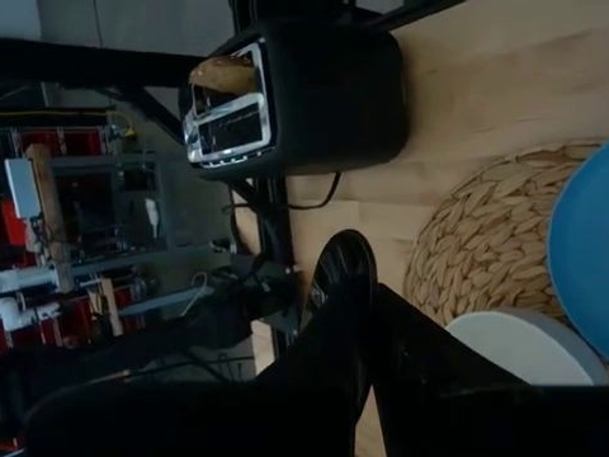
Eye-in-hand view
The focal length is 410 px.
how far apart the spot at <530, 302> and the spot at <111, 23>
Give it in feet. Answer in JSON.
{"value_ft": 15.1}
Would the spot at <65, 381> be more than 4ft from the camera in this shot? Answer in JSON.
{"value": false}
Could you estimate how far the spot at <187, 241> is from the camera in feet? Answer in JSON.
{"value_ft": 10.4}
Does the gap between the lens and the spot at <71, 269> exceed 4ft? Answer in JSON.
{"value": true}
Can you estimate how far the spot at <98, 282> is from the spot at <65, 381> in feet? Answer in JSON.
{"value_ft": 7.5}
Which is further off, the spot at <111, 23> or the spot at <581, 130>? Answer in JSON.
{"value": "spot at <111, 23>"}
